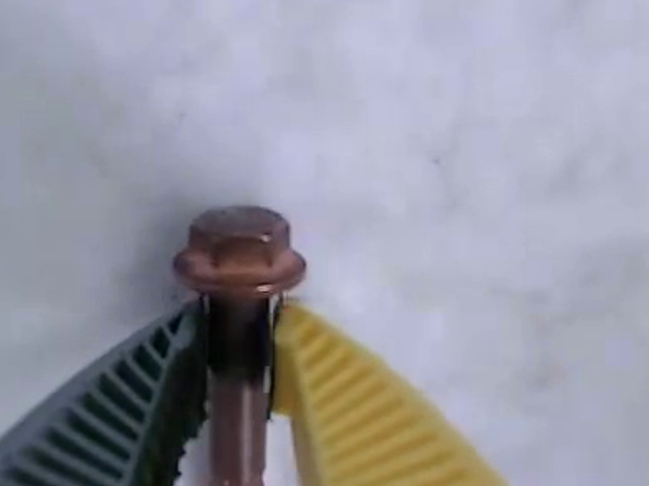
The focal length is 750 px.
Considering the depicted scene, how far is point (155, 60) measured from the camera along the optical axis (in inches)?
4.66

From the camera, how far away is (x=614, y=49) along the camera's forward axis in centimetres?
13.0

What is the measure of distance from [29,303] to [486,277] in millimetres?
80

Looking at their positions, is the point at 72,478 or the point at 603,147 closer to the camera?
the point at 72,478

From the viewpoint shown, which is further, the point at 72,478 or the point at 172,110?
the point at 172,110

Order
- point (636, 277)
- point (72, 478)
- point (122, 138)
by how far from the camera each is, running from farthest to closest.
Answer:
point (636, 277) > point (122, 138) > point (72, 478)

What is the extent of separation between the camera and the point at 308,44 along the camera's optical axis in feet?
0.40

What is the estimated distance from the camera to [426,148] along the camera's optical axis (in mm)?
130

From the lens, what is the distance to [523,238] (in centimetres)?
13.7

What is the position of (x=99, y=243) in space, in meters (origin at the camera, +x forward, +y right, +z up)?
(0.124, -0.038, 0.000)

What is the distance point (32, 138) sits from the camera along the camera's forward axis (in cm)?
11.8

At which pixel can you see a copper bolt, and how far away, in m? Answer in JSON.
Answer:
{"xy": [237, 257], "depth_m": 0.113}

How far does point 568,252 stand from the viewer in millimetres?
139

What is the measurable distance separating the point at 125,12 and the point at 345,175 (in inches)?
1.77

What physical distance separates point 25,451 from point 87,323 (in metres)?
0.04

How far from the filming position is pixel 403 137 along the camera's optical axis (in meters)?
0.13

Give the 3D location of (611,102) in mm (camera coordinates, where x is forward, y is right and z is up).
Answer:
(133, 49, 24)

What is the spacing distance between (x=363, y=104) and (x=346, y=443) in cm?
5.6
